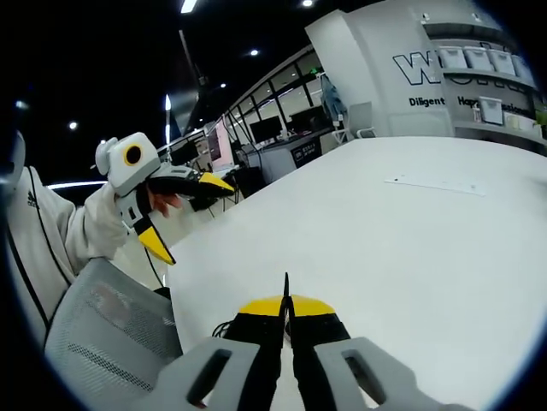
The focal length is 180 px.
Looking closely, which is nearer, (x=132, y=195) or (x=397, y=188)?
(x=132, y=195)

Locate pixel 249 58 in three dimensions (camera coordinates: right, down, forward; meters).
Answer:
(-0.707, -3.240, 2.818)

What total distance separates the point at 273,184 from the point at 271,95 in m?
4.30

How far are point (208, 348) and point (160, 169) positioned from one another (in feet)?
0.81

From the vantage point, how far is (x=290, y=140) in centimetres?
222.2

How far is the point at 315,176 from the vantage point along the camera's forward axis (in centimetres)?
64.5

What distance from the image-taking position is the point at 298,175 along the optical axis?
73.0cm

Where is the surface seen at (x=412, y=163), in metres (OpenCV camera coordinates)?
(0.421, -0.152, 0.461)

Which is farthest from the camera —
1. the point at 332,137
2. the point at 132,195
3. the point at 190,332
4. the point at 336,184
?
the point at 332,137

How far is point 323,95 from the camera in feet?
6.95

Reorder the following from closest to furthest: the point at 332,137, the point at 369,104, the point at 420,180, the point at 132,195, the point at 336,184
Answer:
1. the point at 132,195
2. the point at 420,180
3. the point at 336,184
4. the point at 369,104
5. the point at 332,137

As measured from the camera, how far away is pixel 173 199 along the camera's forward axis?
0.804 feet

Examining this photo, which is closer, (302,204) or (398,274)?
(398,274)

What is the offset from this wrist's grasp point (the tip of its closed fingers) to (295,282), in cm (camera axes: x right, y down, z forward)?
(1.6, 4.7, 13.0)

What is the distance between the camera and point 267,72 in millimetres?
3276

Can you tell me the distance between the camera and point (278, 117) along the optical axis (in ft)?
9.09

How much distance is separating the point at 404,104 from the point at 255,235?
249.6 centimetres

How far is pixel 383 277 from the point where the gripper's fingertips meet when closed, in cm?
15.2

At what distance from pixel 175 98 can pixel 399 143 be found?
113.4 centimetres

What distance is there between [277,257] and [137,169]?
0.27 meters

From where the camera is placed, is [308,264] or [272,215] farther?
[272,215]

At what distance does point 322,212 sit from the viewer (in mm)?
406

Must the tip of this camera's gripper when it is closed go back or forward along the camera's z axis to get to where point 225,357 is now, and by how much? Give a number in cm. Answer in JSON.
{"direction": "back", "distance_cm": 7.8}

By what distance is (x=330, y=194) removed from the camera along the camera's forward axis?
0.47 m

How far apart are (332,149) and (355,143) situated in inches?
62.11

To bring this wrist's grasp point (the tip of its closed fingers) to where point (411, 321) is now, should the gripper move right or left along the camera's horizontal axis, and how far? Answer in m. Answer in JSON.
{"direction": "right", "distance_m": 0.136}

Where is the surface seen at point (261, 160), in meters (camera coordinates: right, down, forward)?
(-0.309, -0.731, 2.582)
